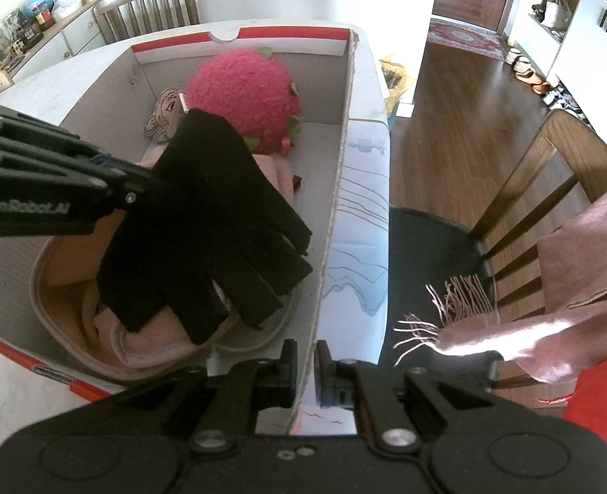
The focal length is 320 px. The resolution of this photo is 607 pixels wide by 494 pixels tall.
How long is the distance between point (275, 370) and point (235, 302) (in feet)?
0.230

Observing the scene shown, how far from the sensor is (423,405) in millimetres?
67

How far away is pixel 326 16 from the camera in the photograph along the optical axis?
0.989m

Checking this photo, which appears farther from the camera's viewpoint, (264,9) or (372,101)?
(264,9)

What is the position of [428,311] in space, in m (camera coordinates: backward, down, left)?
(-0.520, 0.111, -0.219)

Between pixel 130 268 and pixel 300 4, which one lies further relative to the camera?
pixel 300 4

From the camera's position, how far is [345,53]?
225 mm

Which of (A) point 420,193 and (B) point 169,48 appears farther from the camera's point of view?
(A) point 420,193

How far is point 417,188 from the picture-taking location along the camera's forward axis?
46.59 inches

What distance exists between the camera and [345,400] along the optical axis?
0.094m

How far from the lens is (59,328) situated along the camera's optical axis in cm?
16.5

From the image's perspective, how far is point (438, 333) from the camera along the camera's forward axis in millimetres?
497

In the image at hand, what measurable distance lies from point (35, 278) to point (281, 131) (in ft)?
0.698

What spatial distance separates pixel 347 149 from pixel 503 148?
1.455 meters

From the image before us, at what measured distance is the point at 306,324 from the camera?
217 millimetres

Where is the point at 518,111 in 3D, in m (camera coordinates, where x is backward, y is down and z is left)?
(-1.479, -0.852, -1.287)

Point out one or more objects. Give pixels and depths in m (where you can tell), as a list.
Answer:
- pink fringed scarf (592, 279)
- wooden chair (540, 185): 1.206 m
- pink fuzzy strawberry plush (245, 95): 0.211 m
- black knit glove (210, 236): 0.164 m
- white table (365, 236): 0.244 m
- open cardboard box (321, 186): 0.268 m

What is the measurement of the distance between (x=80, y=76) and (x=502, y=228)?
52.28 inches
